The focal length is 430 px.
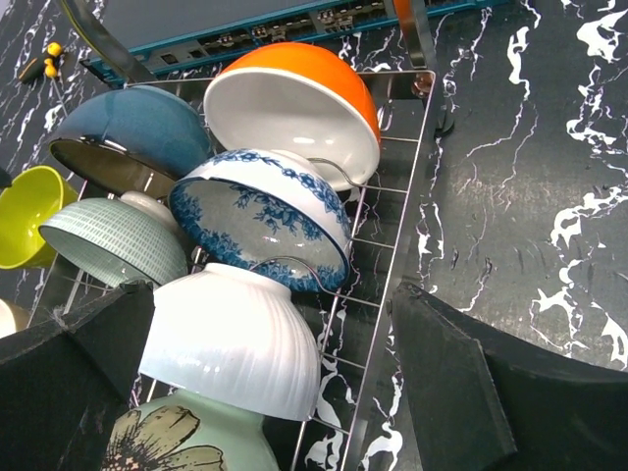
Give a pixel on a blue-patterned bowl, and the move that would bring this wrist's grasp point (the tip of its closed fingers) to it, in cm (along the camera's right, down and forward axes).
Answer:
(267, 216), offset (-1.8, -3.3, 15.8)

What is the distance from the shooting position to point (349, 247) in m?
0.247

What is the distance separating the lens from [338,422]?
29.7cm

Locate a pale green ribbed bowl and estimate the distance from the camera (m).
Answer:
[115, 240], 0.267 m

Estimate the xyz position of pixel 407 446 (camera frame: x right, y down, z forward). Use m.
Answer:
(0.060, 0.137, 0.277)

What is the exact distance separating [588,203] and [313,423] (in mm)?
239

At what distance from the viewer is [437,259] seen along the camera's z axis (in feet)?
1.018

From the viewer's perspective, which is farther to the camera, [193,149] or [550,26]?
[550,26]

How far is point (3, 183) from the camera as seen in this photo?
13.25 inches

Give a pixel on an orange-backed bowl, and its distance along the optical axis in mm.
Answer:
(297, 98), 248 mm

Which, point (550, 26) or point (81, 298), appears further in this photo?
point (81, 298)

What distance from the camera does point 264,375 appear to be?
0.645ft

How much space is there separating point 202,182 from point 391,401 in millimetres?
192

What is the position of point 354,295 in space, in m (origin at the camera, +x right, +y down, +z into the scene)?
(0.030, 0.045, 0.322)

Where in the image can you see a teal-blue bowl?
(134,129)

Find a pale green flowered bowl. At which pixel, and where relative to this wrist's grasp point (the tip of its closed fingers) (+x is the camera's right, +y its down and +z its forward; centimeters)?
(187, 437), offset (-4.7, 8.1, 5.7)

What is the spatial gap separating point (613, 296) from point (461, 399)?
0.754 feet

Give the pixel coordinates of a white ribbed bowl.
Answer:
(237, 334)

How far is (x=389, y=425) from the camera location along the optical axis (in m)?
0.285

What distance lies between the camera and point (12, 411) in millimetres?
71

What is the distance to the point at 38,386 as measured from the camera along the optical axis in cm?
7.8

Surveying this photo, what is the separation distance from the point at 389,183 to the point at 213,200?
0.140m

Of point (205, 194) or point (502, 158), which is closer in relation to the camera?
point (205, 194)
